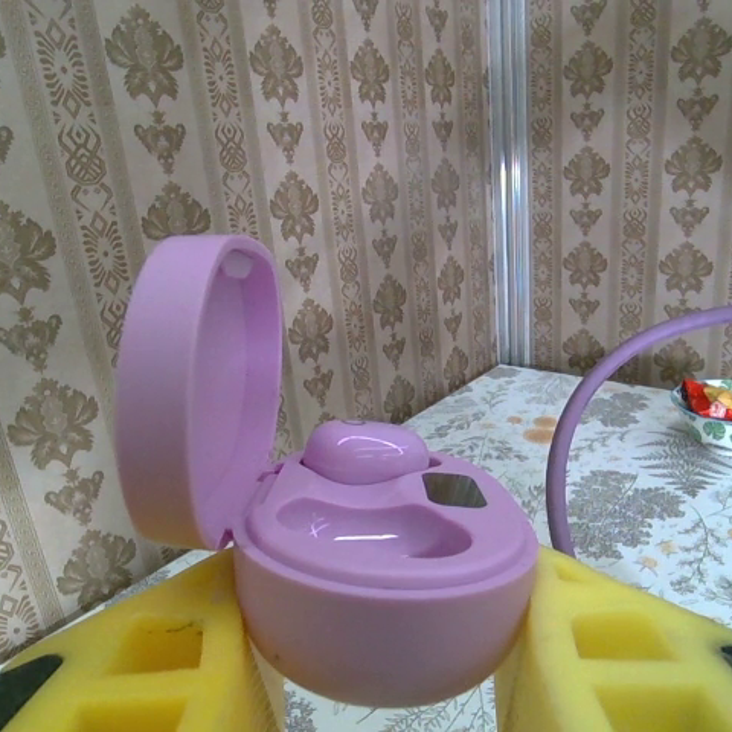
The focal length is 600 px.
Give an estimate of the overall length of the earbud. Measure in centimetres. Tell me briefly. The length of the earbud is about 2.0 cm.
I'm wondering how far the pink charging case at pixel [385, 555] is from the earbud at pixel [354, 453]. Measure in centimetres. Use a full sentence. Taking depth into account, the earbud at pixel [354, 453] and the pink charging case at pixel [385, 555] are 2.8 cm apart.
Find the distance between the lid and the camera. Measure in centimetres. Use a full sentence. The z-distance from the camera to the lid is 9.4 cm.
